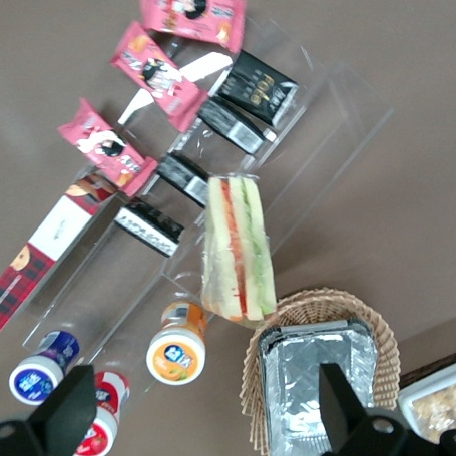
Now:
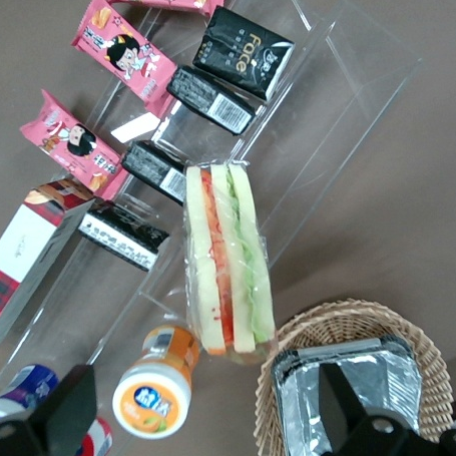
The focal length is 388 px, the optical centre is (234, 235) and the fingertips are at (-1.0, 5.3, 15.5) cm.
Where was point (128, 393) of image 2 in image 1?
[160, 349]
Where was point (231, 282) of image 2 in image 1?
[245, 269]
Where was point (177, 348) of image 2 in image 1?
[193, 318]
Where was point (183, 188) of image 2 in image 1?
[205, 193]
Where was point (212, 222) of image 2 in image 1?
[231, 223]
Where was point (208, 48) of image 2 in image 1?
[231, 83]
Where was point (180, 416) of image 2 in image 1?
[198, 368]
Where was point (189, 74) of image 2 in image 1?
[217, 105]
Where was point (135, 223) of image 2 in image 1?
[160, 218]
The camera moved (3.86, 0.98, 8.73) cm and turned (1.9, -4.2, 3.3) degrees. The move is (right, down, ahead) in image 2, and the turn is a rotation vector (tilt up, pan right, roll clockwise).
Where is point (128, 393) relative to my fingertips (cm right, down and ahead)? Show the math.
Same point in image 1: (160, 349)
Lens distortion: small
With the camera's turn undone = (160, 349) rotated by (-1.9, 4.2, -3.3) degrees = (196, 365)
Disparity in x = 196 - 128 = 68 px
Pixels from centre = 196 - 234 = -38 px
Depth = (focal length * move right - pixels from centre * move ahead) / disparity = (388 * 3.86 - (-38) * 8.73) / 68 = (1497.68 - (-331.74)) / 68 = 1829.42 / 68 = 26.9 cm
Right of the camera ~ -7.4 cm
Down from the camera ~ 11.1 cm
Offset = (right, down, depth) - fingertips = (-7.4, 11.1, 26.9) - (-1.0, 5.3, 15.5) = (-6.4, 5.8, 11.4) cm
If I closed now, would that point be between the fingertips? no
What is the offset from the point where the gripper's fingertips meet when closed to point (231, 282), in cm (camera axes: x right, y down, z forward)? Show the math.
Same point in image 1: (245, 269)
Lens distortion: small
With the camera's turn undone = (245, 269) rotated by (-1.9, 4.2, -3.3) degrees = (276, 281)
Disparity in x = 276 - 231 = 45 px
Pixels from centre = 276 - 234 = 42 px
Depth = (focal length * move right - pixels from centre * move ahead) / disparity = (388 * 3.86 - 42 * 8.73) / 45 = (1497.68 - 366.66) / 45 = 1131.02 / 45 = 25.1 cm
Right of the camera = (x - centre x) * depth / focal length = (231 - 234) * 25.1 / 388 = -0.2 cm
Down from the camera = (y - centre y) * depth / focal length = (282 - 235) * 25.1 / 388 = 3.0 cm
Offset = (right, down, depth) - fingertips = (-0.2, 3.0, 25.1) - (-1.0, 5.3, 15.5) = (0.8, -2.3, 9.6) cm
If I closed now, would that point be between the fingertips? no
